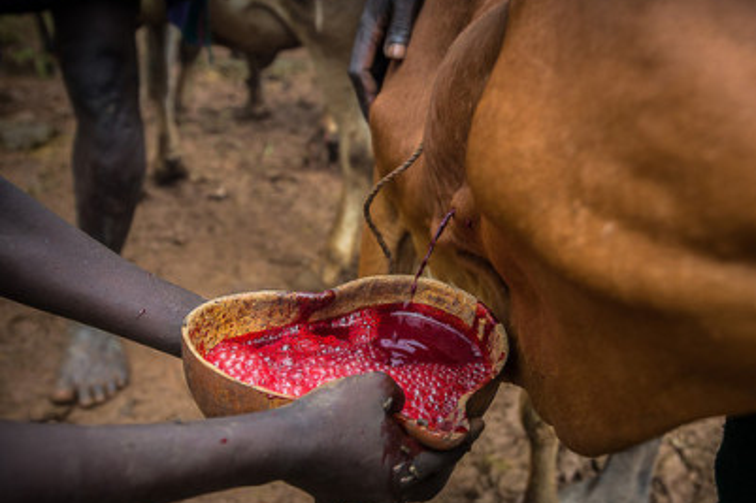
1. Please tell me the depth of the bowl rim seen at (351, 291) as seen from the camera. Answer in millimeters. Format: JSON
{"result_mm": 649}
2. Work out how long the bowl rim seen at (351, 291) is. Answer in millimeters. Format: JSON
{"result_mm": 210}
